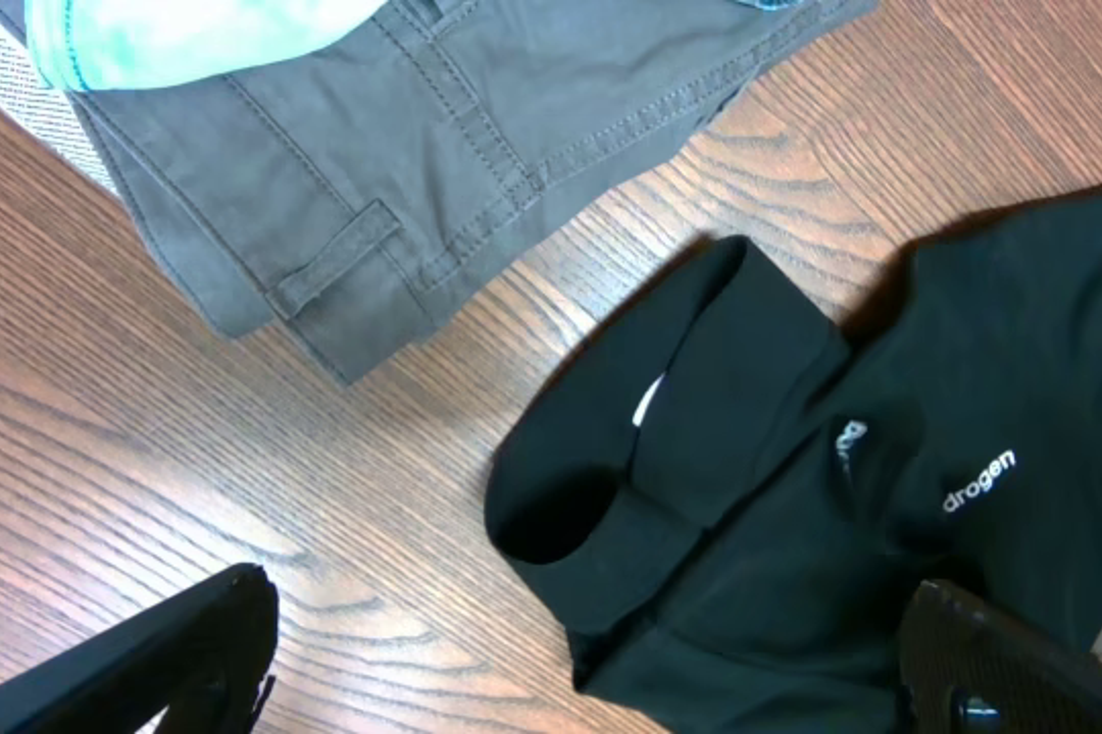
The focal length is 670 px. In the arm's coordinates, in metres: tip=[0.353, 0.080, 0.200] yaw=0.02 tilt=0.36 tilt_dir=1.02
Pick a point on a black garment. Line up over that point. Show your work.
Black garment: at (725, 533)
Where the gripper would land: (501, 372)
Offset right in the image ≈ 0.100 m
Offset up in the image ≈ -0.073 m
Image right, in the arm's axes = (cos(yaw), sin(yaw)) = (cos(0.02), sin(0.02)) = (1.000, 0.020)
Image up, in the arm's axes = (-sin(yaw), cos(yaw)) = (-0.020, 1.000)
Move = offset right × image right + offset up × image up = 0.100 × (1.000, 0.020) + (-0.073) × (-0.020, 1.000) = (0.101, -0.071) m
New position = tip + move = (0.353, 0.080) + (0.101, -0.071) = (0.454, 0.009) m
Distance to move = √(0.101² + (-0.071)²) = 0.123 m
Already lined up (within 0.02 m)? 0.123 ≥ 0.02, so no
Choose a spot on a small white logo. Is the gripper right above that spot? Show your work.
Small white logo: at (1003, 461)
Where the gripper would land: (501, 372)
Offset right in the image ≈ 0.262 m
Offset up in the image ≈ -0.053 m
Image right, in the arm's axes = (cos(yaw), sin(yaw)) = (cos(0.02), sin(0.02)) = (1.000, 0.020)
Image up, in the arm's axes = (-sin(yaw), cos(yaw)) = (-0.020, 1.000)
Move = offset right × image right + offset up × image up = 0.262 × (1.000, 0.020) + (-0.053) × (-0.020, 1.000) = (0.263, -0.048) m
New position = tip + move = (0.353, 0.080) + (0.263, -0.048) = (0.616, 0.032) m
Distance to move = √(0.263² + (-0.048)²) = 0.267 m
Lined up (within 0.02 m)? 0.267 ≥ 0.02, so no
